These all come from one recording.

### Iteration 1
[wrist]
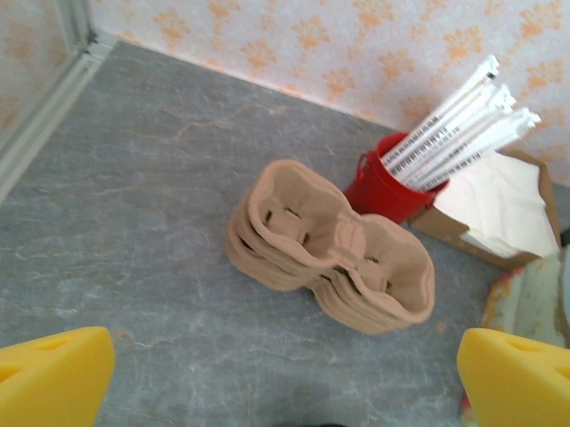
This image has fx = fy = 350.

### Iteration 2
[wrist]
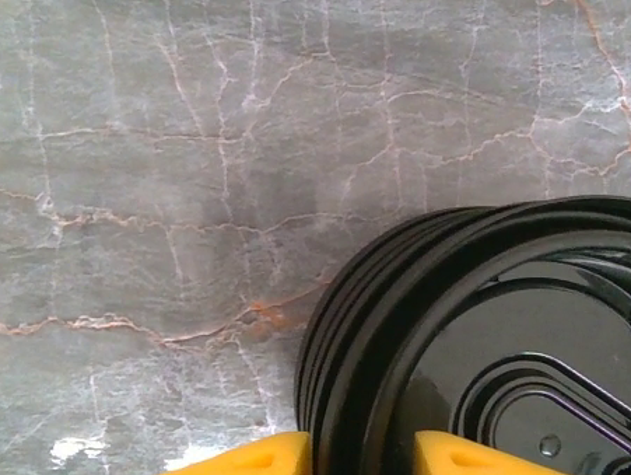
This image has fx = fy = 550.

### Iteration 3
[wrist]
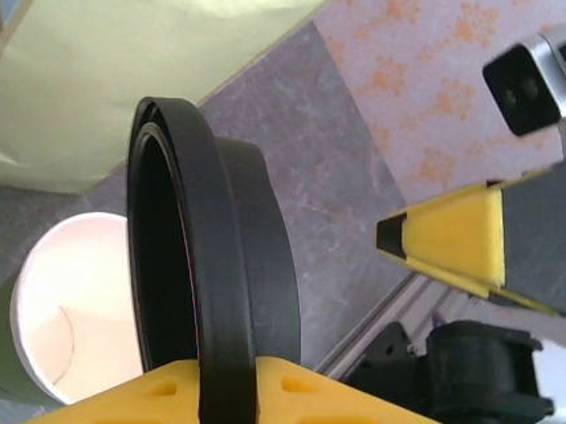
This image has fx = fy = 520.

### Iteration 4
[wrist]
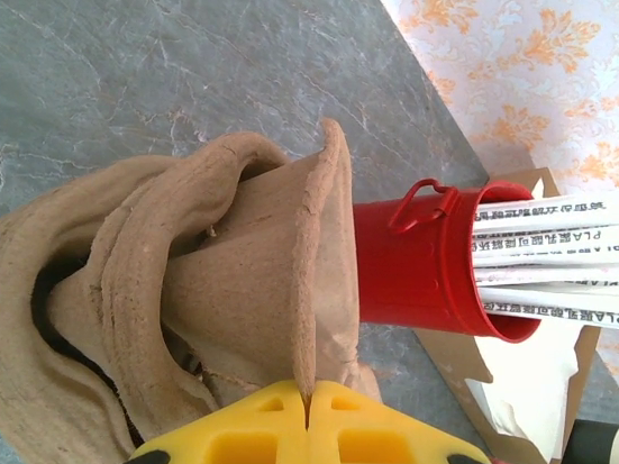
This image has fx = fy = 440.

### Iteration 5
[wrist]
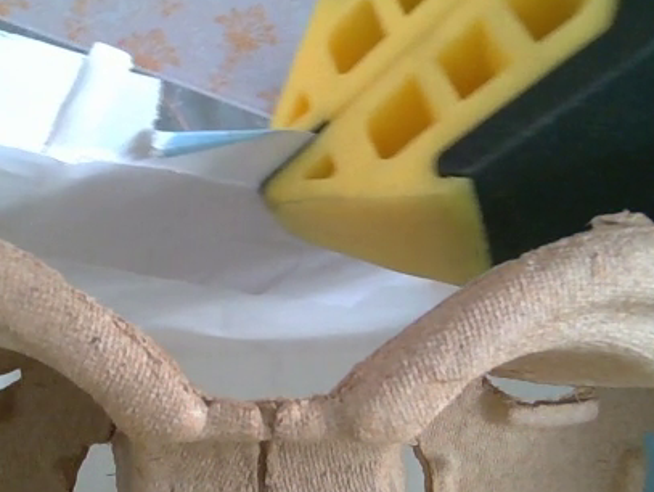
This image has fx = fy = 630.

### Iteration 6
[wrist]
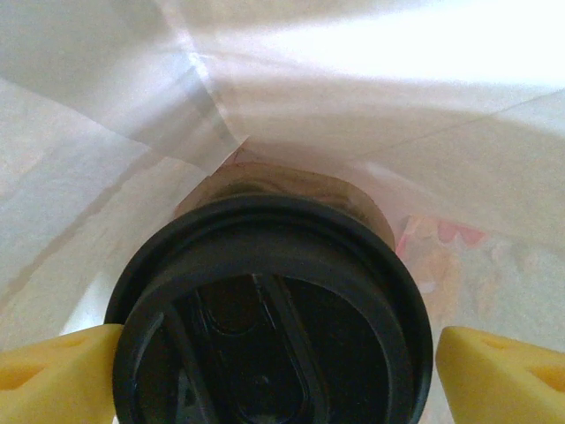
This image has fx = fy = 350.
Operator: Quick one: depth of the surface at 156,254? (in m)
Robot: 0.093 metres.
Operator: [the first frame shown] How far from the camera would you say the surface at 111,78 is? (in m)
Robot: 0.514 metres.
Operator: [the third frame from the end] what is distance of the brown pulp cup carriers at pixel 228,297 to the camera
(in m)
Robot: 0.099 metres.
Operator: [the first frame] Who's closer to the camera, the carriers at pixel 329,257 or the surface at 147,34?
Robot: The carriers at pixel 329,257.
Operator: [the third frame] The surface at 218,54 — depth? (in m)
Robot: 0.225 metres.
